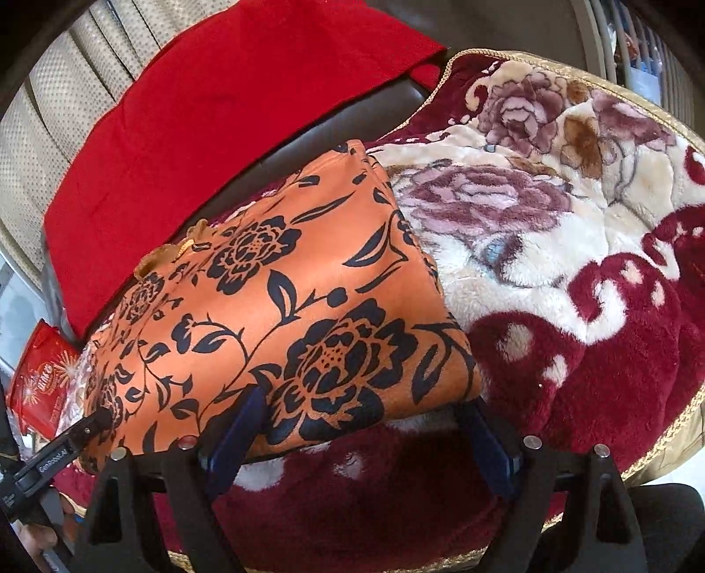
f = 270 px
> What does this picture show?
A gripper's dark jaws are around an orange fabric item with black flowers, which lies on a plush maroon and cream floral blanket next to a folded red cloth.
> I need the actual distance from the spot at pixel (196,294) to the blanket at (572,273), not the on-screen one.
Roughly 10.6 inches in a straight line.
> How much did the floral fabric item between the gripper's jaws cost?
Can't tell from the photo.
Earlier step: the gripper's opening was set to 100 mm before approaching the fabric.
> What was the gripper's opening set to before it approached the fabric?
The gripper's opening was set to 100 mm.
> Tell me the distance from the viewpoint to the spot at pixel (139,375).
Looks like 6.7 inches.
